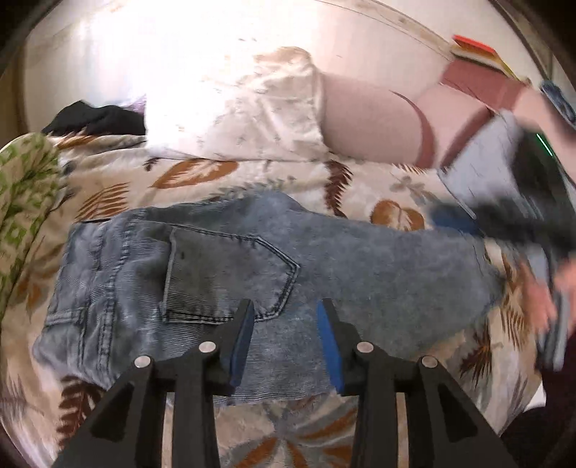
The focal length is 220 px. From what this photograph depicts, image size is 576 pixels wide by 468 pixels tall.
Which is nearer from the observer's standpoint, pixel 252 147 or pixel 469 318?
pixel 469 318

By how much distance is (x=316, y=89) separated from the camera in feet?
1.40

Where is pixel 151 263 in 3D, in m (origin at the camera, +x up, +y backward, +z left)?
(-0.012, -0.150, 0.103)

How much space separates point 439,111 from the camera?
55.1 cm

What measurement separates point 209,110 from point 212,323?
0.37 metres

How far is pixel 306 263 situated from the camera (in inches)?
8.94

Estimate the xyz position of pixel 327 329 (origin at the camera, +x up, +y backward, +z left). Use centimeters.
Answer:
(-3.7, -9.5, -1.9)

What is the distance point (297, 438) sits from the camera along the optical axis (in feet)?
0.41

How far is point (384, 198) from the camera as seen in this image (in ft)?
1.30

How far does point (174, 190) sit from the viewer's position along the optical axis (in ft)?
1.02

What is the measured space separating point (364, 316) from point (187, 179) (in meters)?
0.34

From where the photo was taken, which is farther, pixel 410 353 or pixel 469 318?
pixel 469 318

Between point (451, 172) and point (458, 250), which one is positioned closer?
point (458, 250)

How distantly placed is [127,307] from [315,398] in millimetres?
164

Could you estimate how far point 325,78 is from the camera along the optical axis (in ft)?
1.48

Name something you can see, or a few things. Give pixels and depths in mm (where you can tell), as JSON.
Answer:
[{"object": "books", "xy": [479, 54]}, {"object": "white pillow", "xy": [238, 108], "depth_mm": 344}, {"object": "back pocket", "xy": [223, 274]}, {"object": "leaf-print bedspread", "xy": [202, 173], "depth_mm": 358}]

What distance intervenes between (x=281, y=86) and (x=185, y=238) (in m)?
0.39

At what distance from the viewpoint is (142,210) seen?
0.665 ft
